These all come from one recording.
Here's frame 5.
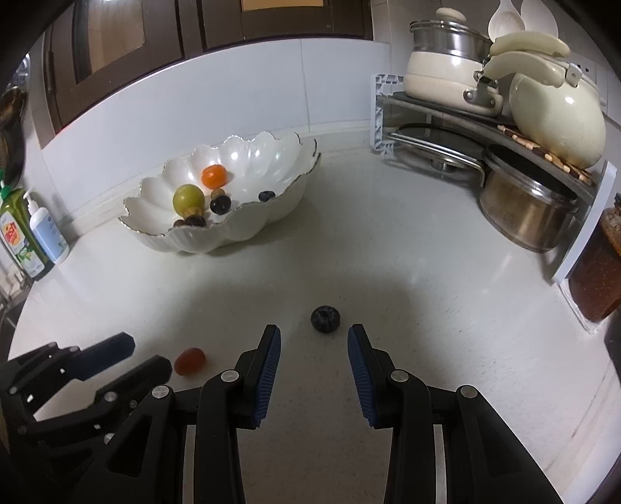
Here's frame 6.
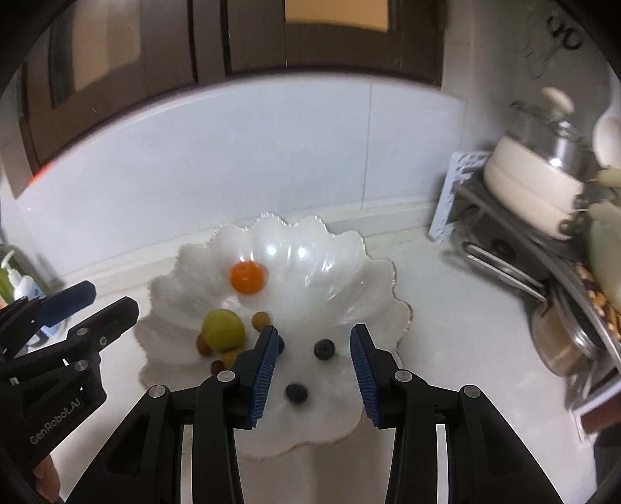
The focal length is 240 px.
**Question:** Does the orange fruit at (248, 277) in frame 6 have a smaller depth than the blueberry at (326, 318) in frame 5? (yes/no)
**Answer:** No.

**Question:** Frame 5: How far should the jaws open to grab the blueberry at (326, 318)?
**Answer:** About 2.3 cm.

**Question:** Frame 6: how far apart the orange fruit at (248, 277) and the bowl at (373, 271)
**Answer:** About 15.0 cm.

